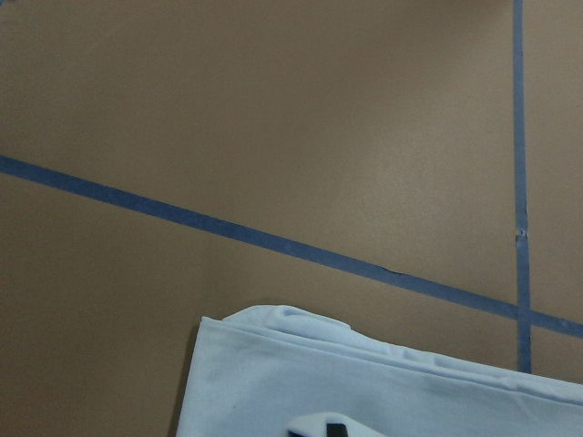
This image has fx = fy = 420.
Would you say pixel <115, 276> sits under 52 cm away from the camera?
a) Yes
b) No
a
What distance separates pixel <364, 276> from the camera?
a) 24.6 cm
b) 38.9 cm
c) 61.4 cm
a
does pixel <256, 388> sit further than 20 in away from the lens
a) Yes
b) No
b
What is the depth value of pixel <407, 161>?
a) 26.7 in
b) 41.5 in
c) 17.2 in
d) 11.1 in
d
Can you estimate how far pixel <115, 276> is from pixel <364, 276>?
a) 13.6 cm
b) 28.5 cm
a
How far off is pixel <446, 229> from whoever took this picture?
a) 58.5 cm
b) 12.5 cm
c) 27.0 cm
c
